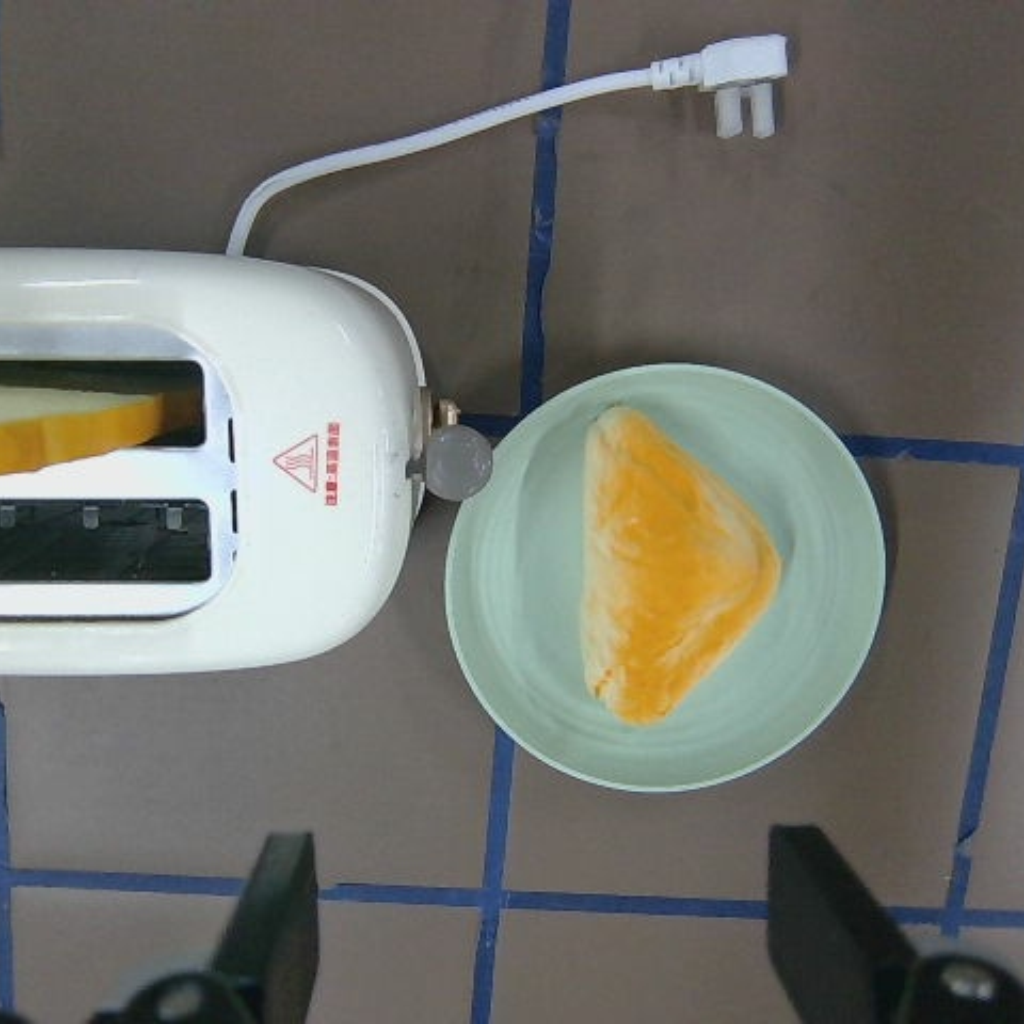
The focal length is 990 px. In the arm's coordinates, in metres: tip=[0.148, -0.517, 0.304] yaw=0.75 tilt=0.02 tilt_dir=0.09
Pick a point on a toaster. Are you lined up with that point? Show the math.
Toaster: at (235, 542)
Spot straight below the gripper: (481, 558)
Gap right in the image: about -0.080 m
Gap up in the image: about 0.032 m
Image right, in the arm's axes = (cos(yaw), sin(yaw)) = (cos(0.75), sin(0.75)) = (0.732, 0.682)
Image up, in the arm's axes = (-sin(yaw), cos(yaw)) = (-0.682, 0.732)
Move = gap right * image right + gap up * image up = -0.080 * (0.732, 0.682) + 0.032 * (-0.682, 0.732) = (-0.080, -0.031) m
Goal = tip + move = (0.148, -0.517) + (-0.080, -0.031) = (0.068, -0.548) m
Distance to move = sqrt((-0.080)^2 + (-0.031)^2) = 0.086 m
Lined up (within 0.02 m)? 0.086 >= 0.02, so no
